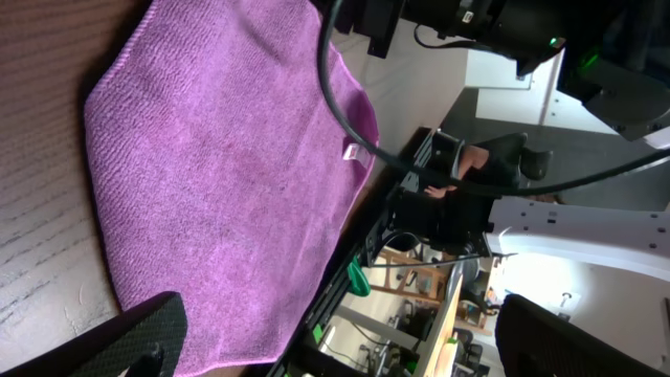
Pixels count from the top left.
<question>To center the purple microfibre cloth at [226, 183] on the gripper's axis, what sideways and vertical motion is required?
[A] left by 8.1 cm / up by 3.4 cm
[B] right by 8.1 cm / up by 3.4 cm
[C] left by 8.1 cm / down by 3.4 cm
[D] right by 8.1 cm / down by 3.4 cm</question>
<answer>C</answer>
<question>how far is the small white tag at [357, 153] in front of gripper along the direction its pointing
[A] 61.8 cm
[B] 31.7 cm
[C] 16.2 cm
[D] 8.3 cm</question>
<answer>B</answer>
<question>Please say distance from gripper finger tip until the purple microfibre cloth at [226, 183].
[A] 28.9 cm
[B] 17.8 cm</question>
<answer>B</answer>
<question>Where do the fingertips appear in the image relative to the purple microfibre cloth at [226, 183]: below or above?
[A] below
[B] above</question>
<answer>A</answer>
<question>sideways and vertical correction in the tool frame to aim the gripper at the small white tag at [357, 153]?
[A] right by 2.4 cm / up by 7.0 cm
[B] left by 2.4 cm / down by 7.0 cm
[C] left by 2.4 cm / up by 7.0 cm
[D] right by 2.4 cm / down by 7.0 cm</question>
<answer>D</answer>
